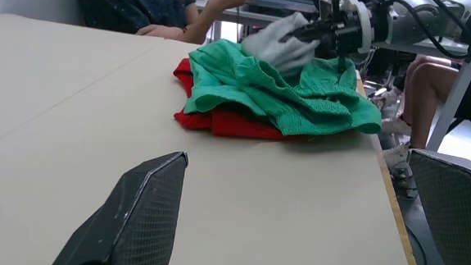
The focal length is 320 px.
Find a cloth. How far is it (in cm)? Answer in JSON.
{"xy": [317, 102], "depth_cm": 38.8}
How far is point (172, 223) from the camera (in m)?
0.087
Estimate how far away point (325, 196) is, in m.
0.299
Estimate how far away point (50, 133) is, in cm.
33.7
